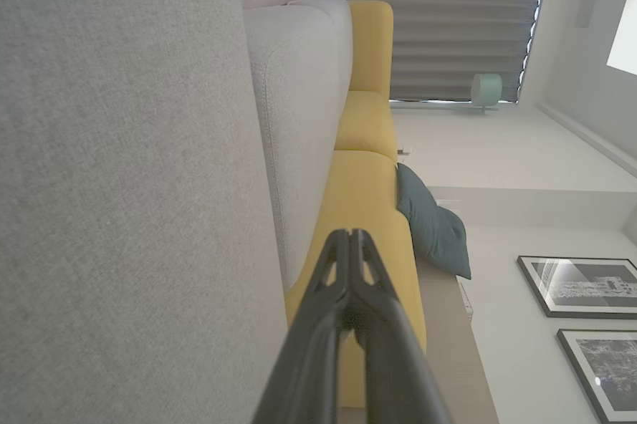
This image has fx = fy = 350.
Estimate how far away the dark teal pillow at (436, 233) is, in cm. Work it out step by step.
Physical size ≈ 48.1 cm
Endpoints: (411, 170), (453, 273)
Size in pixels = √((453 − 411)² + (273 − 170)²) = 111 px
Distance from the camera = focal length × physical size ÷ size in pixels = 350 × 48.1 ÷ 111 = 151.7 cm
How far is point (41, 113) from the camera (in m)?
0.131
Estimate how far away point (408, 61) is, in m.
3.576
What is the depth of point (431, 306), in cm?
127.6
